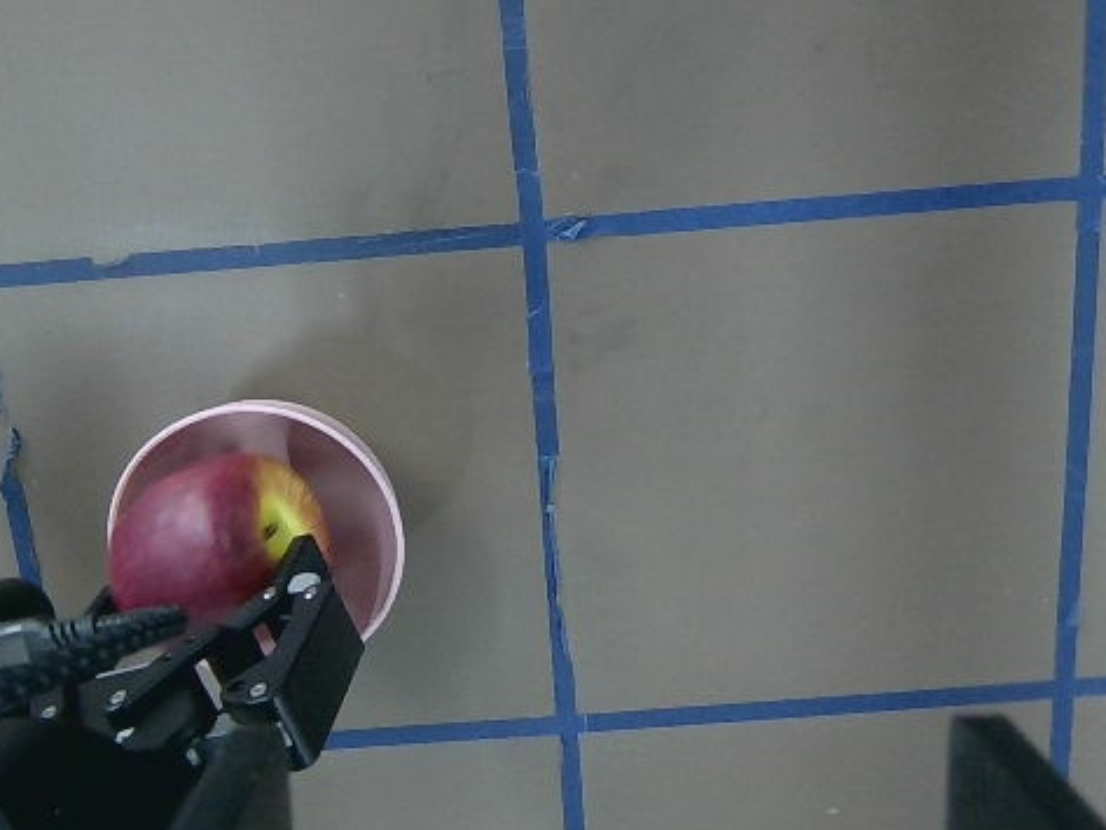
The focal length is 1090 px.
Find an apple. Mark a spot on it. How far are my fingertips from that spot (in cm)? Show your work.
Where the fingertips would meet: at (611, 747), depth: about 16.0 cm
Apple: at (206, 534), depth: about 38.9 cm
Forward = object depth - fingertip depth = 38.9 - 16.0 = 22.9 cm
Right of the fingertips: about -12.8 cm
Down from the fingertips: about 0.6 cm
Distance = sqrt(forward^2 + right^2 + down^2) = sqrt(22.9^2 + (-12.8)^2 + 0.6^2) = 26.2 cm
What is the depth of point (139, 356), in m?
0.476
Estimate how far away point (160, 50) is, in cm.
44.4
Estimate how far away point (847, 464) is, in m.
0.488
